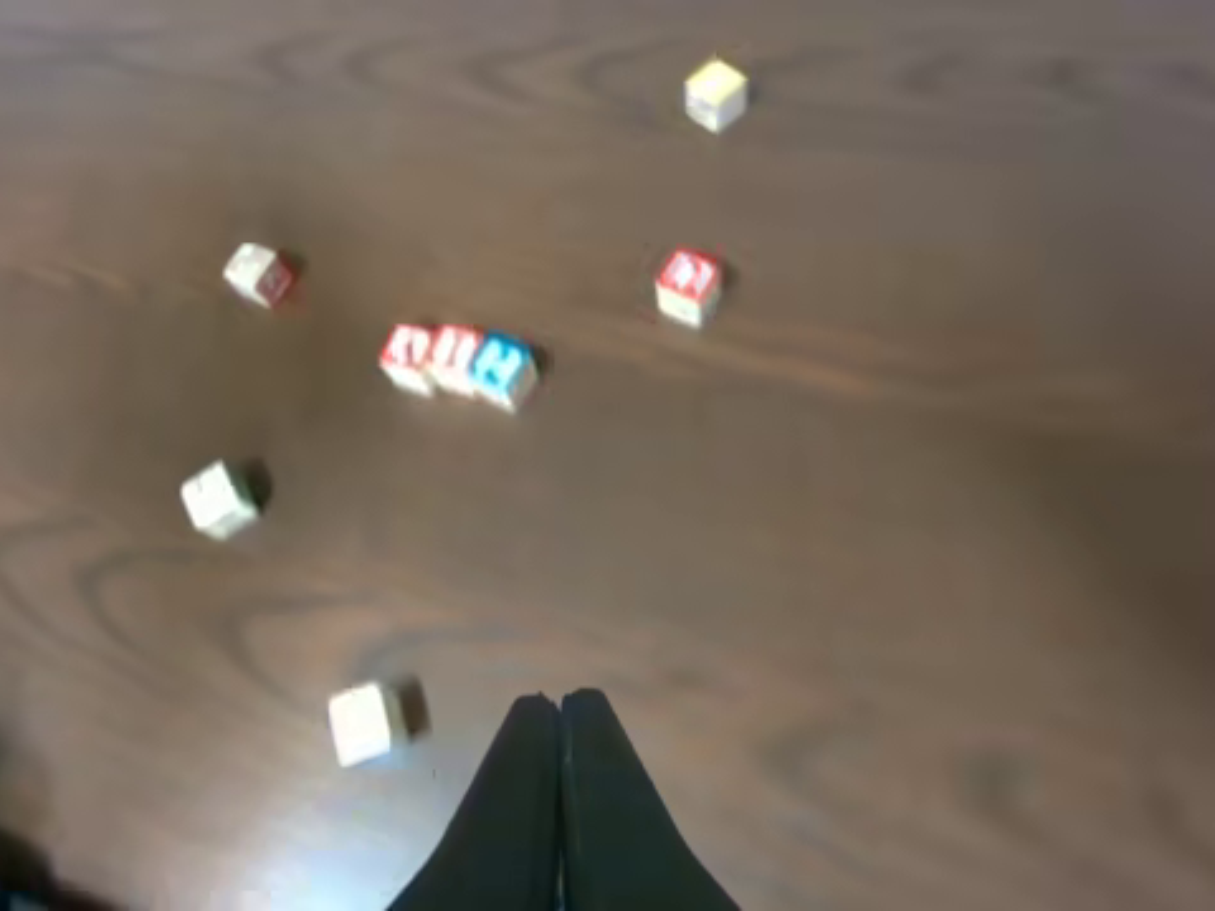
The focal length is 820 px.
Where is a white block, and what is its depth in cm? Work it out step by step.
Location: (218, 502)
Opposite edges: (200, 472), (237, 532)
Apparent size = √((237 - 200)² + (532 - 472)²) = 70 px
Real size ≈ 4.4 cm
Distance = focal length · real size / apparent size = 820 · 4.4 / 70 = 51.5 cm
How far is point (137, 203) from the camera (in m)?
0.673
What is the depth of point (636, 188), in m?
0.584
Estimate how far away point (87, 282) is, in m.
0.647
